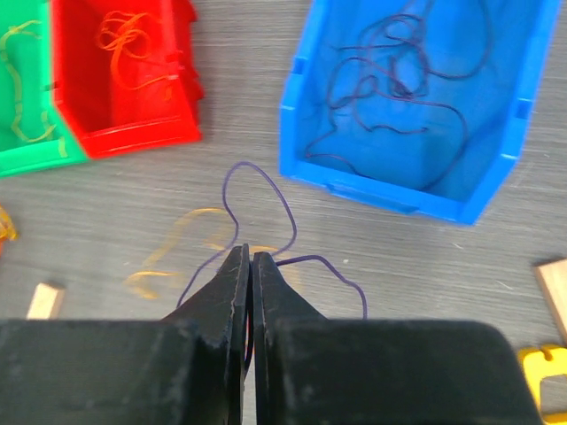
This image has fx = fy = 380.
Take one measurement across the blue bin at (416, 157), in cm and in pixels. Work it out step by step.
Real size ≈ 15.0 cm
Edges: (294, 57), (529, 119)
Size in pixels = √((529 - 294)² + (119 - 57)²) = 243 px
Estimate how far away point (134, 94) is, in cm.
41.3
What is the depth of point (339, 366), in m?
0.032
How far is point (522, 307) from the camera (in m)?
0.313
